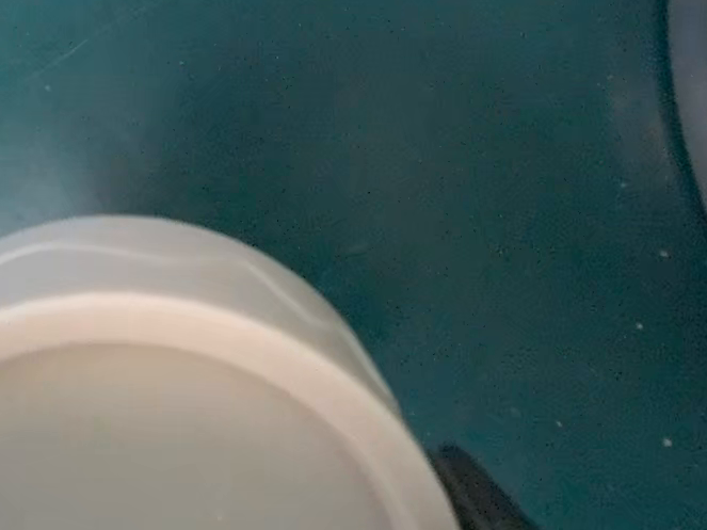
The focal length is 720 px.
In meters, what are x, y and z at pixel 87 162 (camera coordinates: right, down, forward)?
(-0.057, -0.020, 0.152)

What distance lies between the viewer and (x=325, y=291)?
0.538 ft

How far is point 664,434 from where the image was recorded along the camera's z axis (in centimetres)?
17.6

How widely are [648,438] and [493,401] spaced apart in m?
0.028

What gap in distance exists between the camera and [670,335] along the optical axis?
174 mm

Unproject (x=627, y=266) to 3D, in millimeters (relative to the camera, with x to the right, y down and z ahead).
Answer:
(49, -2, 171)

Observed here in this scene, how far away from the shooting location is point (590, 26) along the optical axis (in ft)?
0.535

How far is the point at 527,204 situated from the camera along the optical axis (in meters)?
0.167

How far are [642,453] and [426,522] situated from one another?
0.099 meters

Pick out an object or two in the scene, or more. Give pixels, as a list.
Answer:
- beige lid (110,512)

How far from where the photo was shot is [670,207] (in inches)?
6.70

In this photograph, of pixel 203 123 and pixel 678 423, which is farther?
pixel 678 423

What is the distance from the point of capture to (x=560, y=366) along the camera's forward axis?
0.172 meters

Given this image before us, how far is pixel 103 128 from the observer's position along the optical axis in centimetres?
15.1

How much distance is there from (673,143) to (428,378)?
6.4 centimetres

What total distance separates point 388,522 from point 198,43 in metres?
0.100
